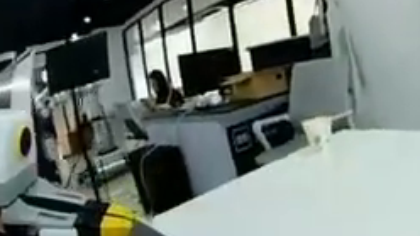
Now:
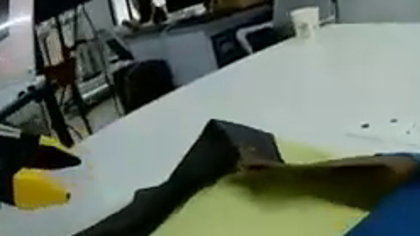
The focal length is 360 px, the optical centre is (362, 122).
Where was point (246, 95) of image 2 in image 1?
[251, 227]
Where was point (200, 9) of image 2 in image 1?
[216, 97]
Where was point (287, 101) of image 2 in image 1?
out of view
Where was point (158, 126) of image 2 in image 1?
out of view
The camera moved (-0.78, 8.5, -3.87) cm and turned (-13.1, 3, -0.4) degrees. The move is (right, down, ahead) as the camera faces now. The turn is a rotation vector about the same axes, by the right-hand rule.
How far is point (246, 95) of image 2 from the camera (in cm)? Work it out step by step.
Match in image 1: (251, 227)
Lens distortion: too large to triangulate
Estimated depth ≈ 58.0 cm
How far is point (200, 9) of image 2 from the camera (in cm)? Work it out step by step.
Match in image 1: (216, 97)
Lens distortion: too large to triangulate
Estimated depth ≈ 204.5 cm
